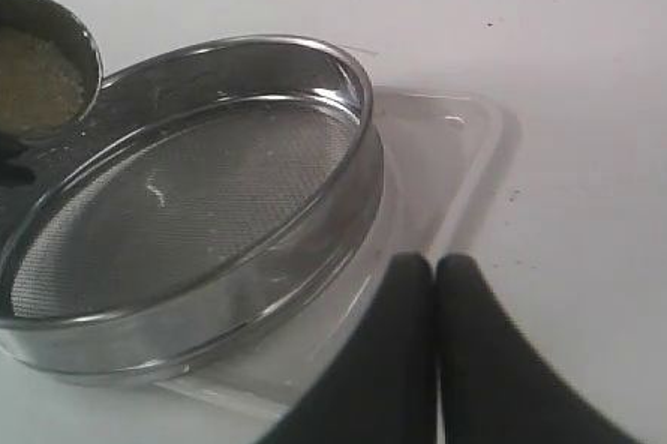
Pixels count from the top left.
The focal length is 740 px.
Compared with the jaws, the sieve at (213, 192) is off to the left.
To bring the tool in line with the white tray at (439, 140), nudge it right.
The remaining forward travel before the fingers are even with the white tray at (439, 140) is 0.277 metres.
